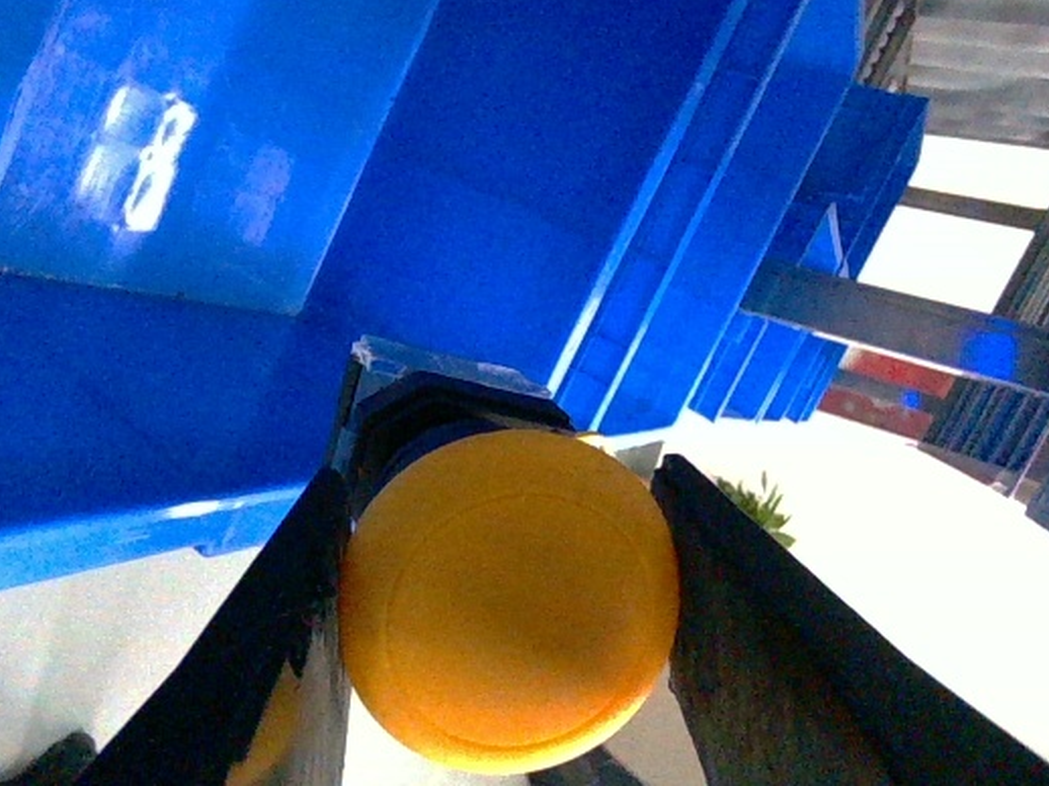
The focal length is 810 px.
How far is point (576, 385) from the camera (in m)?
0.580
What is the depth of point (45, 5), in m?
0.134
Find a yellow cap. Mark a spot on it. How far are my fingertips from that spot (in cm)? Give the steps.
Where the fingertips would meet: at (480, 481), depth ≈ 10.2 cm
Yellow cap: at (507, 584), depth ≈ 8.2 cm
Forward = object depth − fingertip depth = 8.2 − 10.2 = -2.0 cm
Right of the fingertips ≈ 0.1 cm
Down from the fingertips ≈ 0.7 cm
Straight-line distance = √(forward² + right² + down²) = √((-2.0)² + 0.1² + 0.7²) = 2.1 cm
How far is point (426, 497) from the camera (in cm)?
8.4
